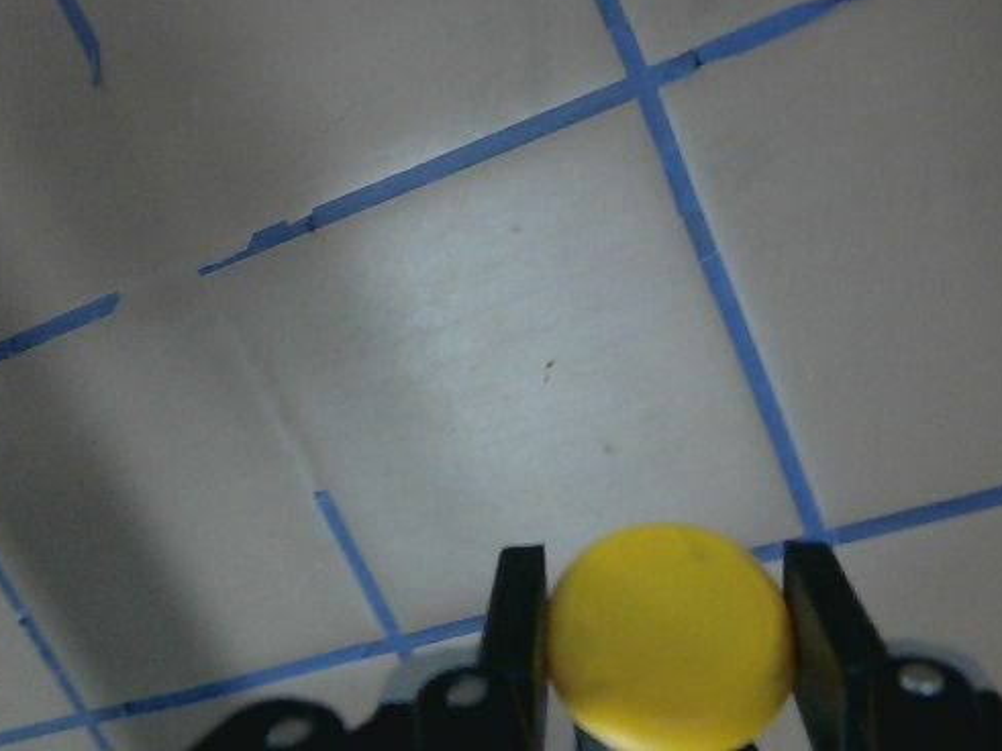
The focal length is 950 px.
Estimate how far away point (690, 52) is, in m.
0.400
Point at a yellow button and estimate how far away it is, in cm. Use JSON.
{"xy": [668, 623], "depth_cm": 13.6}
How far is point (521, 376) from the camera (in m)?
0.467
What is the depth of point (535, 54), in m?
0.414
